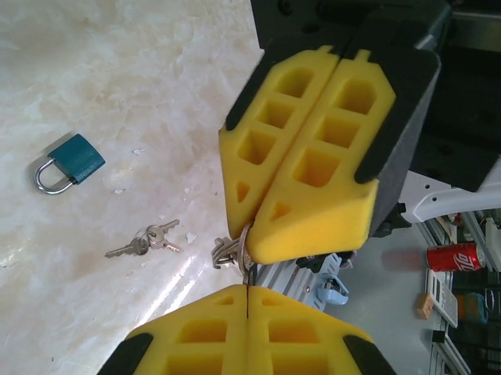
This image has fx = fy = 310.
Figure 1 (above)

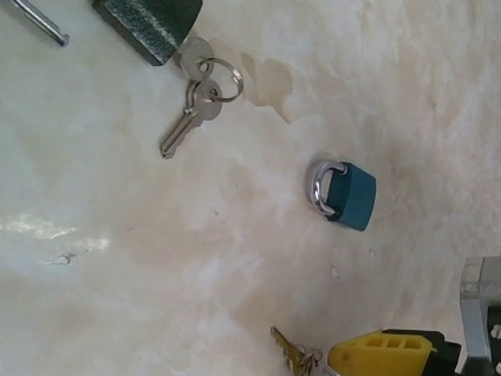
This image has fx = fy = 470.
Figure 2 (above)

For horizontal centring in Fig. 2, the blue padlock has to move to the left.
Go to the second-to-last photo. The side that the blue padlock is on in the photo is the left.
